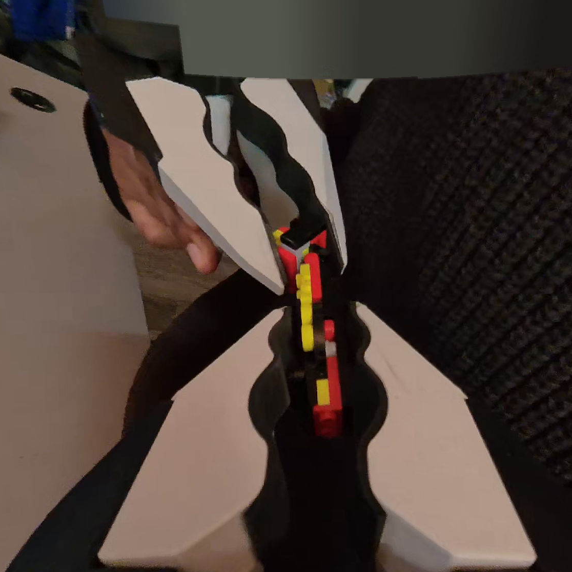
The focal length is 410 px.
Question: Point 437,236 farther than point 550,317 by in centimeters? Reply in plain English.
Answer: Close to 4.7 centimetres.

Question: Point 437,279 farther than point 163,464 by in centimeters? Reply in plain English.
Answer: Close to 8.2 centimetres.

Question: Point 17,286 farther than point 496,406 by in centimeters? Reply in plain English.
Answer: Close to 13.3 centimetres.

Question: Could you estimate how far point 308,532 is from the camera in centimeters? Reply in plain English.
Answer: It's roughly 15.8 centimetres from the lens.

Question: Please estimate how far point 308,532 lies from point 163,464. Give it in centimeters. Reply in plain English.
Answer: Roughly 11.3 centimetres in a straight line.

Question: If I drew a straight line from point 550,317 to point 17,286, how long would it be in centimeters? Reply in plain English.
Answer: I get 26.9 centimetres.

